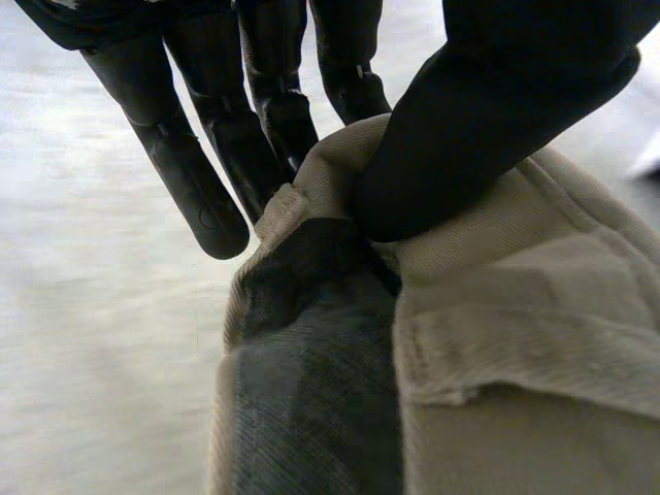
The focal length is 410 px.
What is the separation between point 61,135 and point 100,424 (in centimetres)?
52.1

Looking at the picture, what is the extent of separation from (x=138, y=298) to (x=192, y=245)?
127 mm

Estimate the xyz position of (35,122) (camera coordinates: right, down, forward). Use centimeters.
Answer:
(-53.4, -23.3, 72.5)

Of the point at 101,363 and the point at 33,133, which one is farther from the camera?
the point at 33,133

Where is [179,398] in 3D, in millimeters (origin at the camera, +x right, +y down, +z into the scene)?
(-206, 202, 550)

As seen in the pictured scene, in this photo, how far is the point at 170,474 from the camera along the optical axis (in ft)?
1.632

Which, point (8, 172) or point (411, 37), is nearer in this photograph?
point (8, 172)

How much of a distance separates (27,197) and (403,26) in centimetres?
98.2

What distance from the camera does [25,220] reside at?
0.617m

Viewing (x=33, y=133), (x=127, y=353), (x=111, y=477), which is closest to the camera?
(x=111, y=477)

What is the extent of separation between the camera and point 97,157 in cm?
72.6

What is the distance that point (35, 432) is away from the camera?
0.476 meters

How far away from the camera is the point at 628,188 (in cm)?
135.1

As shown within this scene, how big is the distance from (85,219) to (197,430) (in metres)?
0.383

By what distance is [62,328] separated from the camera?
0.550 meters

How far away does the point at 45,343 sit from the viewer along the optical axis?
53.3 centimetres

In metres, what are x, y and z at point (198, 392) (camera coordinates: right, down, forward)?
(-0.185, 0.197, 0.562)

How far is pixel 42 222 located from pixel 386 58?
864 mm

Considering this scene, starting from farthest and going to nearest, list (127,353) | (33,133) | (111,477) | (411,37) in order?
(411,37)
(33,133)
(127,353)
(111,477)

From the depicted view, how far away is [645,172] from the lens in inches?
55.92

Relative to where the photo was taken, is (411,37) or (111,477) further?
(411,37)

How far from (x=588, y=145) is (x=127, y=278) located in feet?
5.052

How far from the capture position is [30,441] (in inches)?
18.50
